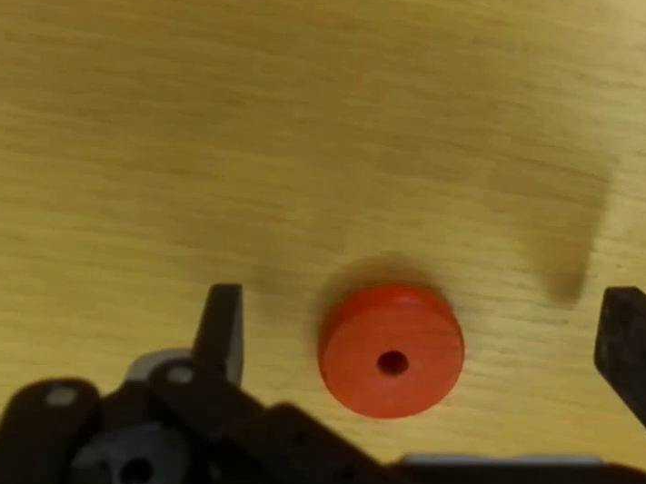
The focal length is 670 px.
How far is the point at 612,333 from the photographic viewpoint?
157 mm

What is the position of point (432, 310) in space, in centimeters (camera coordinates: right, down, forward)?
(2.7, 1.7, 16.9)

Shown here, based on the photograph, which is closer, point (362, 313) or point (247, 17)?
point (247, 17)

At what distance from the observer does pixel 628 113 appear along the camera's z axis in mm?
155

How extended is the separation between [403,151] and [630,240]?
0.062m

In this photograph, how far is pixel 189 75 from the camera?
0.483 ft

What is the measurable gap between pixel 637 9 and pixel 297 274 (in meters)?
0.098

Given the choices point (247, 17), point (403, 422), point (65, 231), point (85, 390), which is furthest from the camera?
point (403, 422)

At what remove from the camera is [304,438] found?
93 millimetres

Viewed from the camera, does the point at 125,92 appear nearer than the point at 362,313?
Yes

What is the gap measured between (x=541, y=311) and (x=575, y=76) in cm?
6.2

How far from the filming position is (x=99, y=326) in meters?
0.175

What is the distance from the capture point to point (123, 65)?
0.146 metres

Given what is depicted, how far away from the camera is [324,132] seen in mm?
154

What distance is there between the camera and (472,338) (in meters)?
0.181

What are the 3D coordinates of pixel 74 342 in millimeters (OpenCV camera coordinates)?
(-67, 27, 177)
